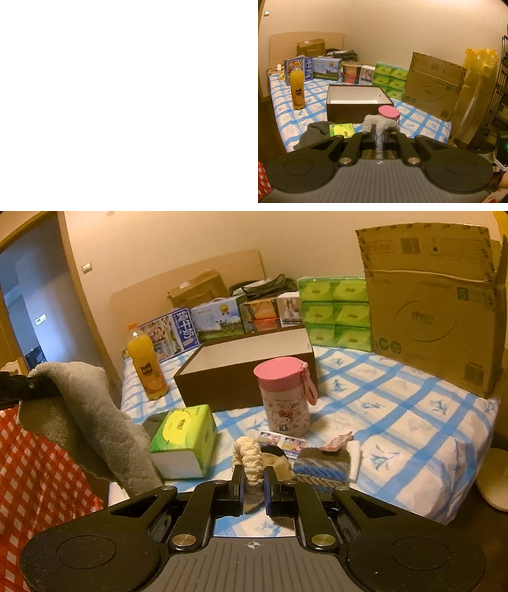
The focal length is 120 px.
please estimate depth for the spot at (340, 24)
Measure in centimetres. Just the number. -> 173.2
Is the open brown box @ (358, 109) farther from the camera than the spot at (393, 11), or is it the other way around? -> spot at (393, 11)
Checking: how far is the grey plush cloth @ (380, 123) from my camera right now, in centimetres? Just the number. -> 13.2
